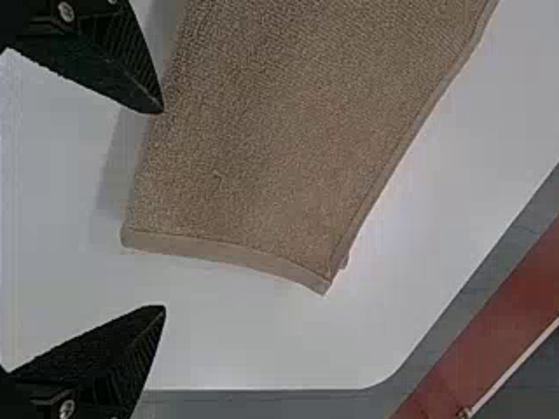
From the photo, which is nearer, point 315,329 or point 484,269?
point 315,329

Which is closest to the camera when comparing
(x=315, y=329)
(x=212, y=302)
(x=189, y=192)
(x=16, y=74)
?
(x=16, y=74)

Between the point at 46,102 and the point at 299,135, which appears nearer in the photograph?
the point at 46,102

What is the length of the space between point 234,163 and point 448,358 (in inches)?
93.56

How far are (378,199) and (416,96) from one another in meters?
0.08

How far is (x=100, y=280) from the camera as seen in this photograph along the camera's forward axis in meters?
0.26

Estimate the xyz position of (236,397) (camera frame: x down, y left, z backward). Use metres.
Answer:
(0.854, 0.191, -1.745)

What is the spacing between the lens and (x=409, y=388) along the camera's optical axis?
222.1 cm

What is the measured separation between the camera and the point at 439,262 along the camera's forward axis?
0.35 metres

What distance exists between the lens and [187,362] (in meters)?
0.33

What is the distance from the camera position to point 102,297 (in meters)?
0.27

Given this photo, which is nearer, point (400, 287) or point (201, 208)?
point (201, 208)

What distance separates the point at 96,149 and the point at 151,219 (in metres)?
0.05

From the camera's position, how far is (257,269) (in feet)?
0.94

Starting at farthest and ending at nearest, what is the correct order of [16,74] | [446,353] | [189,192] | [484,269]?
[446,353]
[484,269]
[189,192]
[16,74]

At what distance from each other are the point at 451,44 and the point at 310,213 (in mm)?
146

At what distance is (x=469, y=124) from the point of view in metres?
0.28

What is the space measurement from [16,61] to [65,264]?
121 mm

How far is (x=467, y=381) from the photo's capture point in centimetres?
242.7

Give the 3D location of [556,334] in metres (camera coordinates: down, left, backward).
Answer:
(0.879, -1.941, -2.474)

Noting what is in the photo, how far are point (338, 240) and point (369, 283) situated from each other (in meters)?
0.07

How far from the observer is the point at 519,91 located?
0.889 ft

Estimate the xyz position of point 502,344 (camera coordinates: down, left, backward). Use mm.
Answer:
(870, -1426, -2297)
